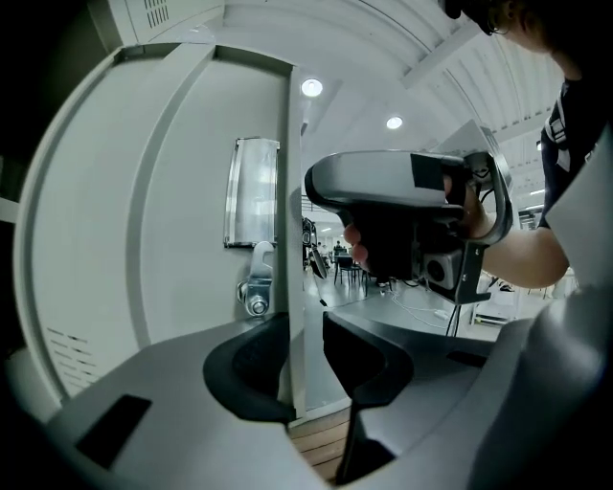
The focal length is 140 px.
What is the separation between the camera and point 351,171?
0.07 meters

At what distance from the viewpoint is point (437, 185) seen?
0.06m

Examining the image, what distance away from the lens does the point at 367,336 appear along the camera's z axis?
0.06m

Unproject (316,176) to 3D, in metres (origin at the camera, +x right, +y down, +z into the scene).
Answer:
(0.006, -0.038, 0.079)

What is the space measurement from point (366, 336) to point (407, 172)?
81 mm

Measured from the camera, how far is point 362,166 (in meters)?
0.07

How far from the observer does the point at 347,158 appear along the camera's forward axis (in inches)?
2.72

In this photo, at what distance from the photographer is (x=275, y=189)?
0.383ft

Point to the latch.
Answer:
(256,286)

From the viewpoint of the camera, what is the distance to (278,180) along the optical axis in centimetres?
11.7

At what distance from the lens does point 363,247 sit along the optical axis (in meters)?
0.12

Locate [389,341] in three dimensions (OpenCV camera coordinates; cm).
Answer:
(3.5, 4.1, 4.9)

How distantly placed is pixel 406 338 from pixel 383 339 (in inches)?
0.44
